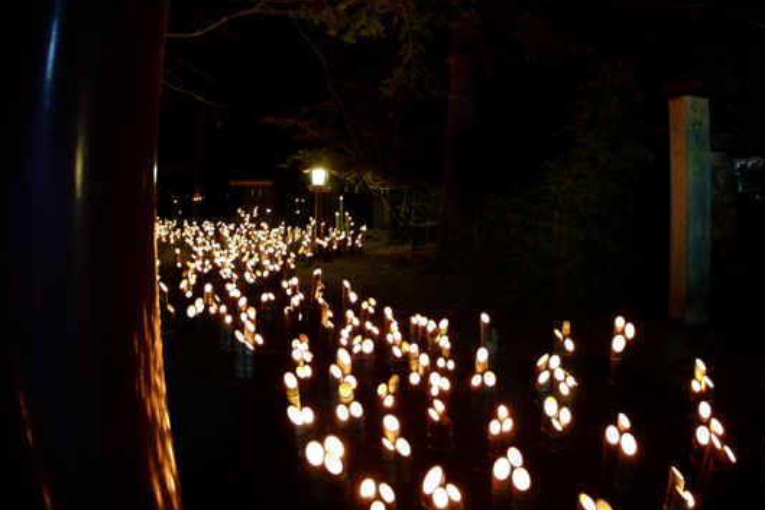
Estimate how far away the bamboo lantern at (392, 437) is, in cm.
466.0
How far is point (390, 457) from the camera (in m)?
4.623
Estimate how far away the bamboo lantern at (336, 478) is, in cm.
452.3
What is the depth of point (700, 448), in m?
5.062
